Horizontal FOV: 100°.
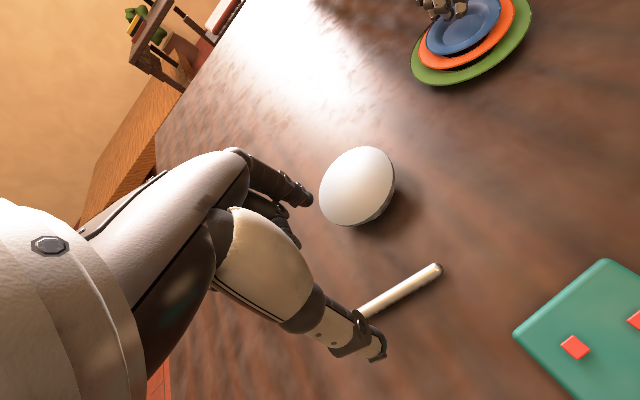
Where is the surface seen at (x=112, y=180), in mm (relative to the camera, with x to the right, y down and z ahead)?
(-2627, -247, 3432)

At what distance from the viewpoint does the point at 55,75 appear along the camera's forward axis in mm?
4305

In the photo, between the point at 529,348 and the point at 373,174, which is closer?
the point at 529,348

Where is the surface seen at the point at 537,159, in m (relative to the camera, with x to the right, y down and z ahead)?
(0.180, -0.033, 0.224)

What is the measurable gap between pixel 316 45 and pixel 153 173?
146.36 inches

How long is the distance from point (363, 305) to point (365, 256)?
51 mm

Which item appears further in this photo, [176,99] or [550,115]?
[176,99]

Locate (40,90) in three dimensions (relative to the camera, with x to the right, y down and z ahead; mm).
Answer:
(-4459, -1747, 4325)

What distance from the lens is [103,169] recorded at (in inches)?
164.13

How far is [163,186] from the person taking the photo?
0.073 metres

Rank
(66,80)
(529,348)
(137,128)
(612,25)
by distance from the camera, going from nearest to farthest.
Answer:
(529,348)
(612,25)
(137,128)
(66,80)

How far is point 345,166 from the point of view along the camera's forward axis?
0.979 ft

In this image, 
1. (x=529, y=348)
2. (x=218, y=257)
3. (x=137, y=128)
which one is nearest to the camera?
(x=218, y=257)

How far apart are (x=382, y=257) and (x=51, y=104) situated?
6.370 m

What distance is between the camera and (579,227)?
19.2 cm

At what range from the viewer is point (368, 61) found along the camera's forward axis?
410mm

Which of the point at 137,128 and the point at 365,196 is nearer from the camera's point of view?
the point at 365,196

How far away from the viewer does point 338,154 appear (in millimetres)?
375

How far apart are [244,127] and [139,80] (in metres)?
5.569

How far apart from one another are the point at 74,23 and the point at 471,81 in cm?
596.7

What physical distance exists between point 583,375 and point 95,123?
6.501 metres

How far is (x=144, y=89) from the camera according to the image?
4.573 m

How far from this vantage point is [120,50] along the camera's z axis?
4.482 metres
